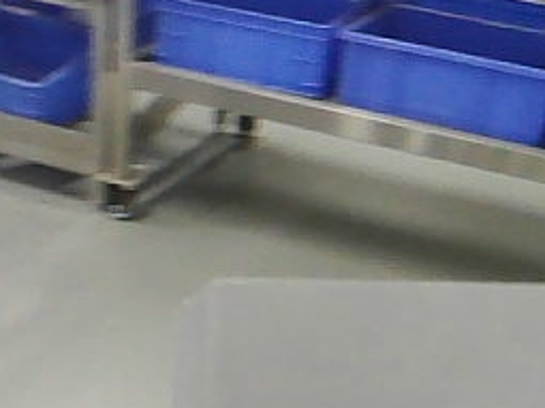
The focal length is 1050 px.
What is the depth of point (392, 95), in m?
2.306
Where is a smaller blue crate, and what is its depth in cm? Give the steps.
Position in the image: (238, 28)
Edge pixels: (152, 8), (334, 49)
Size in pixels = sqrt((334 - 152)^2 + (49 - 8)^2) = 187 px
Actual size: about 43.7 cm
Depth = focal length * actual size / size in pixels = 1050 * 43.7 / 187 = 245.4 cm
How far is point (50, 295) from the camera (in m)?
2.201
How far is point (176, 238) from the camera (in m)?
2.513
